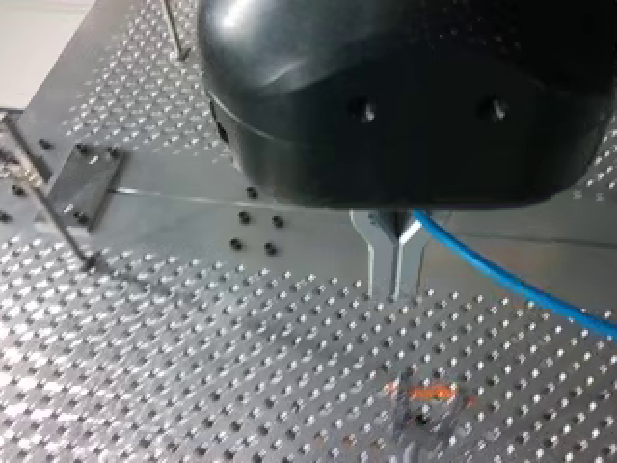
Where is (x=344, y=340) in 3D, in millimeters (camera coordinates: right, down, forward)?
(28, 85, 454)

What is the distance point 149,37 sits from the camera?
0.69 meters

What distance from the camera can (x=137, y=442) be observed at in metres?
0.42

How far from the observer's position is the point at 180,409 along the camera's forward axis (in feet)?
1.41

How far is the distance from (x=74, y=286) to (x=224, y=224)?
0.13 metres

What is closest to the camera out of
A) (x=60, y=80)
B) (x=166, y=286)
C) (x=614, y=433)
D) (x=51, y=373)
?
(x=614, y=433)

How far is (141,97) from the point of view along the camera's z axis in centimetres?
63.5

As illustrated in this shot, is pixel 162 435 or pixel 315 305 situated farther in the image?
pixel 315 305

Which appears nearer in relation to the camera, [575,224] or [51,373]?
[51,373]

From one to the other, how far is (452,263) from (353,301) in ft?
0.30

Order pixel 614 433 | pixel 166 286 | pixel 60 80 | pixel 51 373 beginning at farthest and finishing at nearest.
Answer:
pixel 60 80, pixel 166 286, pixel 51 373, pixel 614 433

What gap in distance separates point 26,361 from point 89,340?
0.153ft

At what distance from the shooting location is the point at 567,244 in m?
0.50

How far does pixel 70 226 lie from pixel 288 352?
23.0cm

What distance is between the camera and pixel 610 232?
1.645 ft

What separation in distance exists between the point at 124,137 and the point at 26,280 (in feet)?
0.57

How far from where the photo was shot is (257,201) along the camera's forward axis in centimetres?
54.2

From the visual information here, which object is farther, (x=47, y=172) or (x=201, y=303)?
(x=201, y=303)

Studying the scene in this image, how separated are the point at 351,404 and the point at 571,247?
0.24 metres

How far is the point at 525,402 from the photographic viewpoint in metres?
0.42

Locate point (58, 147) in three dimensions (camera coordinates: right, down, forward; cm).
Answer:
(-24.3, -8.2, 59.6)

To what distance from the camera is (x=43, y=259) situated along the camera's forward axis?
516 millimetres

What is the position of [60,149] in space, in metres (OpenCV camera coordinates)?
(-0.241, -0.080, 0.594)
